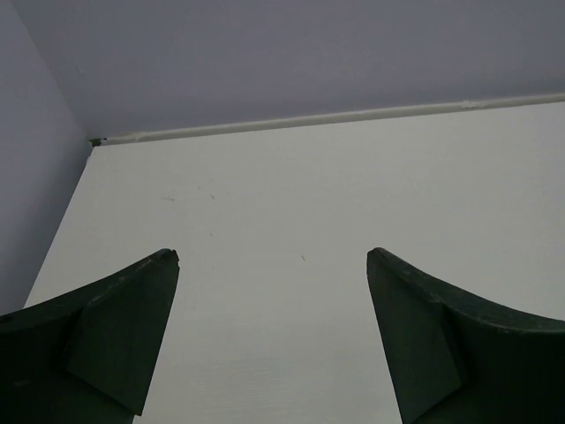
In this image, the depth of the point at (x=469, y=64) is roughly fifty-three centimetres.
Weighing the point at (x=151, y=306) against the point at (x=409, y=229) for camera distance, the nearer is the point at (x=151, y=306).
From the viewpoint of this photo, the point at (x=304, y=56) is fifty centimetres away.
Measured from the camera, the closer of the point at (x=481, y=367) and the point at (x=531, y=35) is the point at (x=481, y=367).
